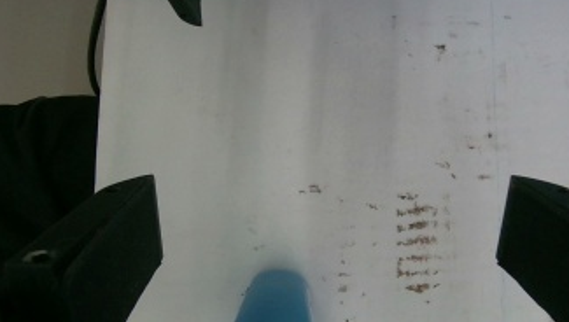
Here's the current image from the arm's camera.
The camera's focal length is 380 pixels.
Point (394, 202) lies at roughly 11 inches from the camera.
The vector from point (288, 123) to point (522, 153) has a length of 7 inches.
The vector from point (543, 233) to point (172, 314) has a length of 10 inches.
